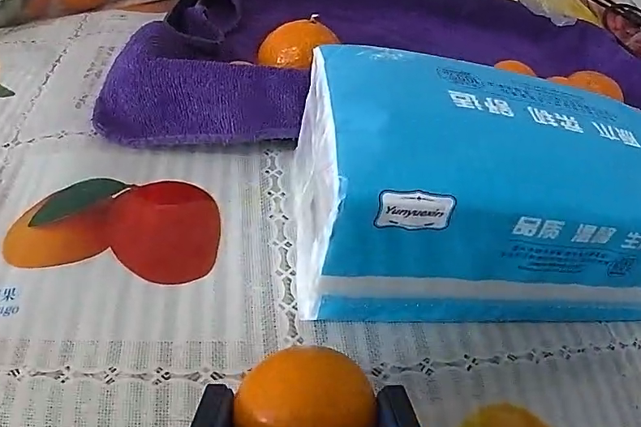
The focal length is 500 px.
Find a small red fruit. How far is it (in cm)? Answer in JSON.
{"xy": [165, 227], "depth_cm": 17.5}
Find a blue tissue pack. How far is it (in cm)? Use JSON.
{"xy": [458, 190], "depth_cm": 11.7}
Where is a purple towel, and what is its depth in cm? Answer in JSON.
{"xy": [165, 91], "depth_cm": 18.8}
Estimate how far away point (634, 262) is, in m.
0.137
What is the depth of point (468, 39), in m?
0.340
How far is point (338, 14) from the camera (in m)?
0.330
